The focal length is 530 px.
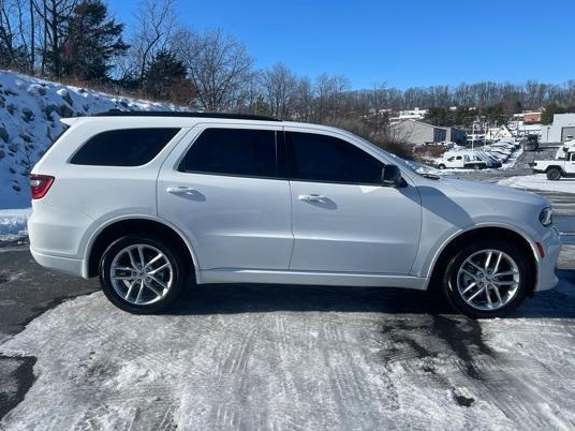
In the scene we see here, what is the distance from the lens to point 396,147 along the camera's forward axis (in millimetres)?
47029

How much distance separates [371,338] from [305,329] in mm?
556

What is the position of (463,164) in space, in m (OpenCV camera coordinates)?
(18.02, -5.20, 54.58)

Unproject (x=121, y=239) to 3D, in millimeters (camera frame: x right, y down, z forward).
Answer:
(-1462, 212, 4620)

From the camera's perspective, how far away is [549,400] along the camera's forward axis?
3344 mm

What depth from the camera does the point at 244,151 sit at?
187 inches

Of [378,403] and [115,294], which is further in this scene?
[115,294]

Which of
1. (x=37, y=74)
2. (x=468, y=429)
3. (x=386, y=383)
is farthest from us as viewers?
(x=37, y=74)

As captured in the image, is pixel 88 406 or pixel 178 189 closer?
pixel 88 406

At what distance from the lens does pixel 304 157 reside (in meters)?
4.73

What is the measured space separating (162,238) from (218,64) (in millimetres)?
39886

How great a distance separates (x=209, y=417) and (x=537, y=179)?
3374cm

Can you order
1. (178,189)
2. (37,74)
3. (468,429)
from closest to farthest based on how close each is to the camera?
(468,429), (178,189), (37,74)

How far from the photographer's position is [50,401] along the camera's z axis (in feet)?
10.6

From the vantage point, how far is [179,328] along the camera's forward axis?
4.43m

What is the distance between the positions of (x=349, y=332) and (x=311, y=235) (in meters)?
0.89

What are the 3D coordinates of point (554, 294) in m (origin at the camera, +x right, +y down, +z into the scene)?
(2.86, 0.85, 5.72)

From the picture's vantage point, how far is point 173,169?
15.2 feet

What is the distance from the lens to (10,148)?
46.9 ft

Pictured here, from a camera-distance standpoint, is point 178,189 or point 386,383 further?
point 178,189

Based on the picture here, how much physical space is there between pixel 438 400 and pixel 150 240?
2688 mm

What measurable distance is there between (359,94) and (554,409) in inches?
2647

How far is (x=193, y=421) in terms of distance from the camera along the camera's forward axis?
9.88 ft
